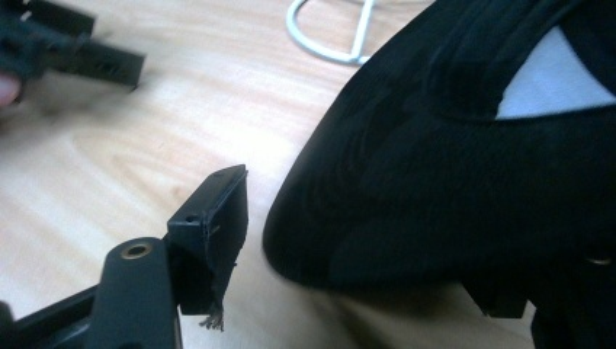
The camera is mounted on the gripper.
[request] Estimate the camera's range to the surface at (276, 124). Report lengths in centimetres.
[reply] 18.4 cm.
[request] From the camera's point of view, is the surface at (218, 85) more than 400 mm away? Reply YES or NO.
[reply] NO.
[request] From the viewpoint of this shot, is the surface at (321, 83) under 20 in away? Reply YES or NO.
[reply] YES.
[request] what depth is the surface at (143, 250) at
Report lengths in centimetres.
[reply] 6.5 cm.
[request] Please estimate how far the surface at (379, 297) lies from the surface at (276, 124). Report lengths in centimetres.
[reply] 10.8 cm.
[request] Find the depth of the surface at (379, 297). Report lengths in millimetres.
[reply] 124 mm.
